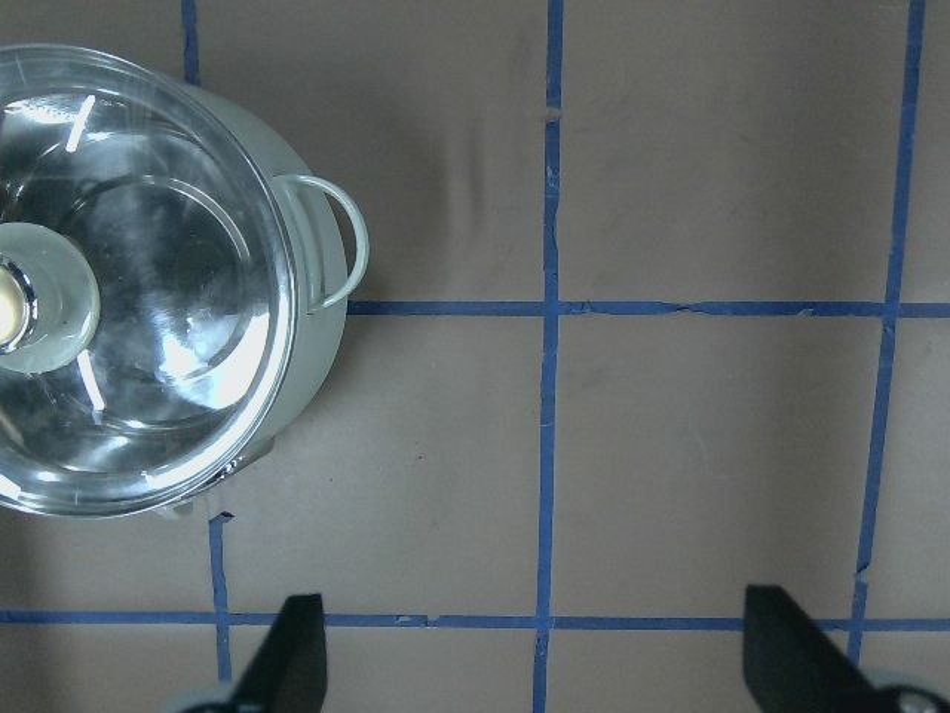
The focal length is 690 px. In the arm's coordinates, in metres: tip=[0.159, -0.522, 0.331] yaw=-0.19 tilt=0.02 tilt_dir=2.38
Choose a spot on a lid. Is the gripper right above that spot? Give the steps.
Lid: pixel (149, 284)
Going straight down, the gripper lands at: (504, 390)
Offset right in the picture ≈ -0.229 m
Offset up in the picture ≈ 0.081 m
Picture right, in the arm's axes = (cos(yaw), sin(yaw)) = (cos(-0.19), sin(-0.19)) = (0.982, -0.189)
Picture up, in the arm's axes = (-sin(yaw), cos(yaw)) = (0.189, 0.982)
Move = offset right × picture right + offset up × picture up = -0.229 × (0.982, -0.189) + 0.081 × (0.189, 0.982) = (-0.210, 0.123) m
Goal = tip + move = (0.159, -0.522) + (-0.210, 0.123) = (-0.051, -0.399) m
Length of the move = √((-0.210)² + 0.123²) = 0.243 m
Lined up (within 0.02 m)? 0.243 ≥ 0.02, so no
